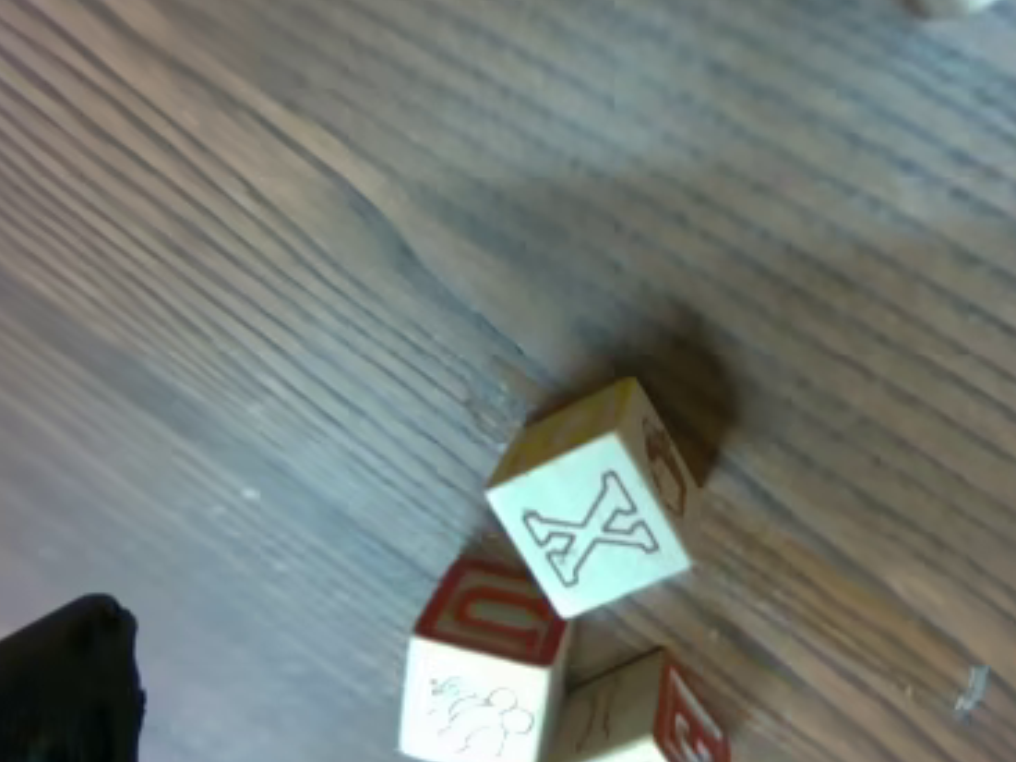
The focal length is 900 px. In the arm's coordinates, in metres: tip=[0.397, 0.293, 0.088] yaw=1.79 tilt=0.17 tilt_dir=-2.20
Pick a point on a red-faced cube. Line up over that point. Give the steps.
Red-faced cube: pixel (488, 638)
Going straight down, the gripper lands at: (660, 348)
Error right in the image ~ -0.032 m
Error up in the image ~ -0.056 m
Image right, in the arm's axes = (cos(yaw), sin(yaw)) = (cos(1.79), sin(1.79)) = (-0.217, 0.976)
Image up, in the arm's axes = (-sin(yaw), cos(yaw)) = (-0.976, -0.217)
Move = error right * image right + error up * image up = -0.032 * (-0.217, 0.976) + (-0.056) * (-0.976, -0.217) = (0.062, -0.019) m
New position = tip + move = (0.397, 0.293) + (0.062, -0.019) = (0.459, 0.274) m
Distance to move = sqrt(0.062**2 + (-0.019)**2) = 0.065 m
Lined up before the move (within 0.02 m)? 0.065 >= 0.02, so no
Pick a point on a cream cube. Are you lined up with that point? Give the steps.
Cream cube: pixel (593, 491)
Going straight down, the gripper lands at: (660, 348)
Error right in the image ~ -0.010 m
Error up in the image ~ -0.017 m
Image right, in the arm's axes = (cos(yaw), sin(yaw)) = (cos(1.79), sin(1.79)) = (-0.217, 0.976)
Image up, in the arm's axes = (-sin(yaw), cos(yaw)) = (-0.976, -0.217)
Move = error right * image right + error up * image up = -0.010 * (-0.217, 0.976) + (-0.017) * (-0.976, -0.217) = (0.019, -0.006) m
New position = tip + move = (0.397, 0.293) + (0.019, -0.006) = (0.416, 0.287) m
Distance to move = sqrt(0.019**2 + (-0.006)**2) = 0.01992 m
Lined up (within 0.02 m)? 0.01992 < 0.02, so yes
